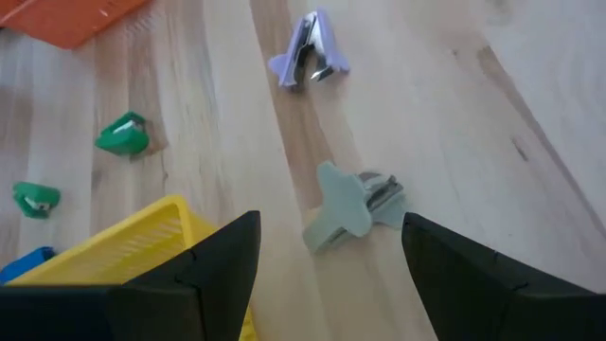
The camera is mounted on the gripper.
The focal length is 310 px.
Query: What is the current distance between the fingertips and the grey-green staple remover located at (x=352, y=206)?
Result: 0.9 inches.
